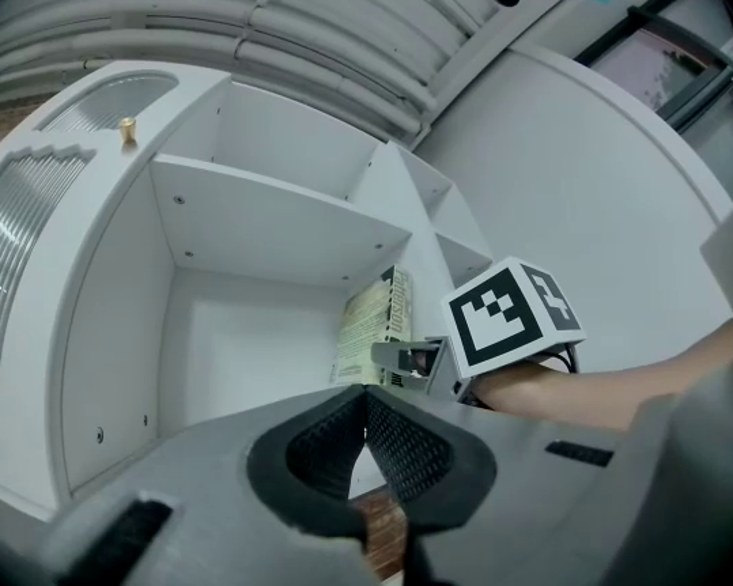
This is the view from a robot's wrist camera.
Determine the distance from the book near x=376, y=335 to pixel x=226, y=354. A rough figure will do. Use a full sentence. Pixel x=226, y=354 lies at a distance from the book near x=376, y=335 of about 26 cm.
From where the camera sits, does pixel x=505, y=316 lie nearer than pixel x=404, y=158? yes
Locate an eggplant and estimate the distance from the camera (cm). I don't see an eggplant.
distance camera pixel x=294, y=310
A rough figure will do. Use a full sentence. Seen from the camera, pixel x=294, y=310 lies at a depth of 41 cm.
